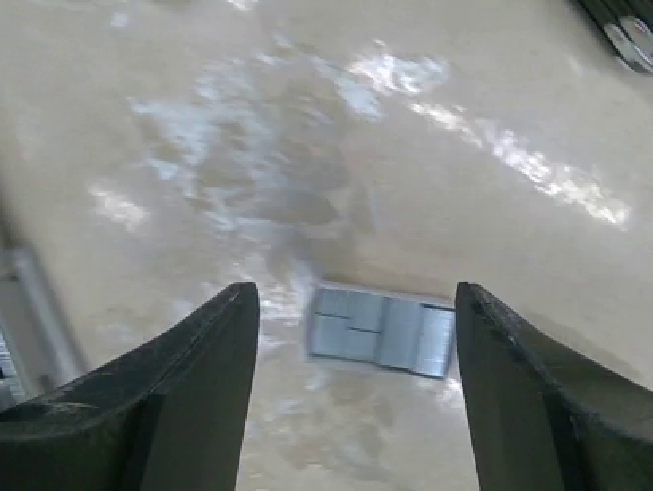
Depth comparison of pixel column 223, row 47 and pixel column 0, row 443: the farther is pixel column 223, row 47.
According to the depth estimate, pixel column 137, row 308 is 247 millimetres from the camera.
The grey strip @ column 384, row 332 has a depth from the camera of 235 millimetres.
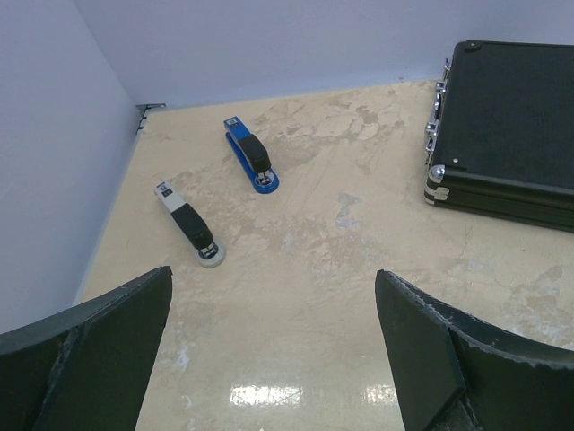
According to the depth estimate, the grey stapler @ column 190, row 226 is 411 millimetres from the camera.
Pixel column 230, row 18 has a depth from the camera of 553 millimetres.
